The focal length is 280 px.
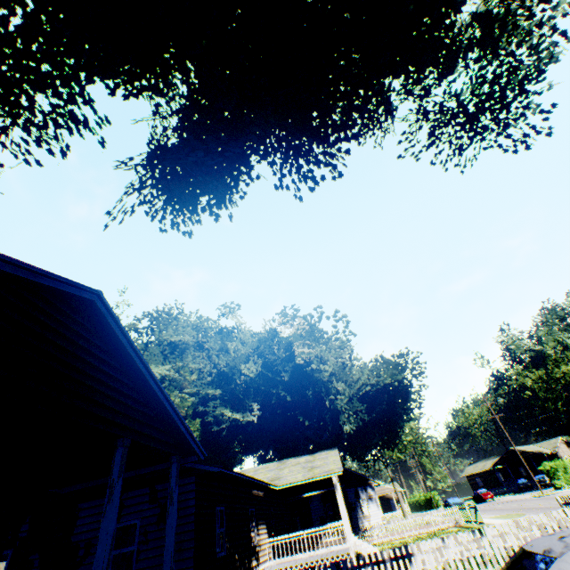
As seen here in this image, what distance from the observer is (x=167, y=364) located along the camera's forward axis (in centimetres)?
2808

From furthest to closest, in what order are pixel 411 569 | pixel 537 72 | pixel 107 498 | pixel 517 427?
pixel 517 427 → pixel 537 72 → pixel 411 569 → pixel 107 498

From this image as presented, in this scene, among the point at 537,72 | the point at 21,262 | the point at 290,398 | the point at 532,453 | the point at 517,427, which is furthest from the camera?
the point at 517,427

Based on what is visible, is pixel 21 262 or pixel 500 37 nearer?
pixel 21 262

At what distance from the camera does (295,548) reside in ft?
78.9

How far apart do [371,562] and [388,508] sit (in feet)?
263

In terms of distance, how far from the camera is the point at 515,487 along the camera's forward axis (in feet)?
182

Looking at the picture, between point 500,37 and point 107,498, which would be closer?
point 107,498

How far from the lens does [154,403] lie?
7.55 meters

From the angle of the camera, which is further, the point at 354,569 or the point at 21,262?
the point at 354,569

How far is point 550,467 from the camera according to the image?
35.9 metres

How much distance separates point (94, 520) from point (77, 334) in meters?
9.71

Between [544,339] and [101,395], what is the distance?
91.1 meters

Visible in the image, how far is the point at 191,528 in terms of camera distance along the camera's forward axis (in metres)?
10.1

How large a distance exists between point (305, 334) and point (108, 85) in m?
24.2

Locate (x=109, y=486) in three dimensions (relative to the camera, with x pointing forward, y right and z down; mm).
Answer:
(5871, -3624, 4156)

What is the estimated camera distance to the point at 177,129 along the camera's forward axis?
11633 millimetres

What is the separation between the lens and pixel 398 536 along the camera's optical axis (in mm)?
24266

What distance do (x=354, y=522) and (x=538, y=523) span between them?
91.2 feet

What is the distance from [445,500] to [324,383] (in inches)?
1107

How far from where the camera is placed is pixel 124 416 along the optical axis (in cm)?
660

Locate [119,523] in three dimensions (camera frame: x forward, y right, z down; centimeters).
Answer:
(1054, -611, 881)

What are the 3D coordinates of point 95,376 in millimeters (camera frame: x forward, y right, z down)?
(6062, -4026, 1942)
